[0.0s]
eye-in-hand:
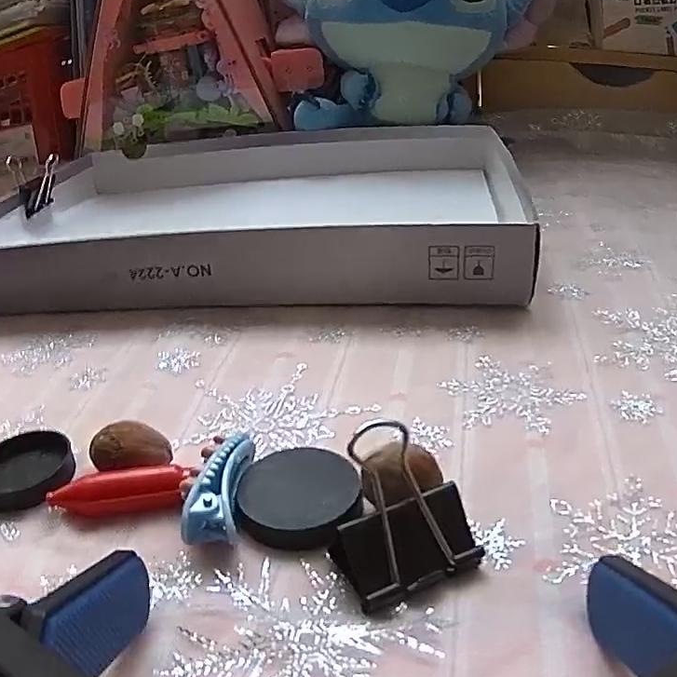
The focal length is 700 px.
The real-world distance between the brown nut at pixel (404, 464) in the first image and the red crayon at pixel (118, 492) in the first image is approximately 78mm.
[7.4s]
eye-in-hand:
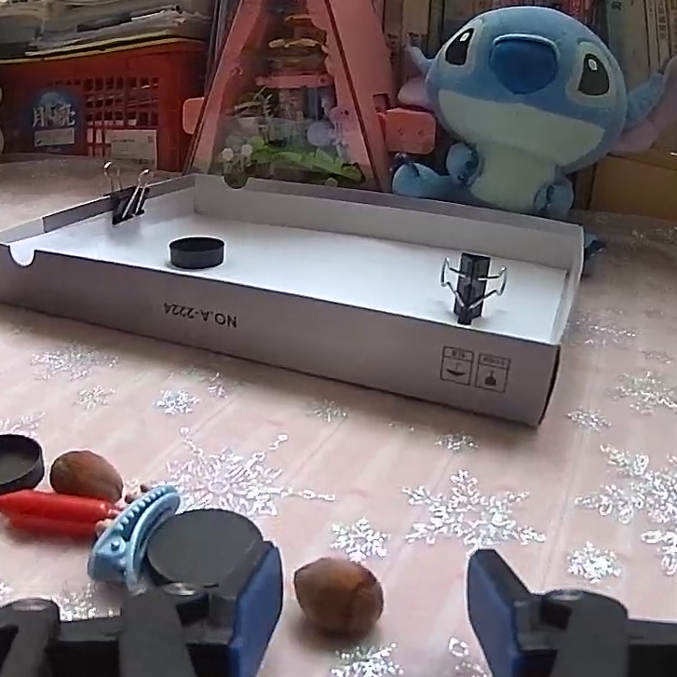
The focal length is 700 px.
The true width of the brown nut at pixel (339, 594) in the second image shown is 22mm.
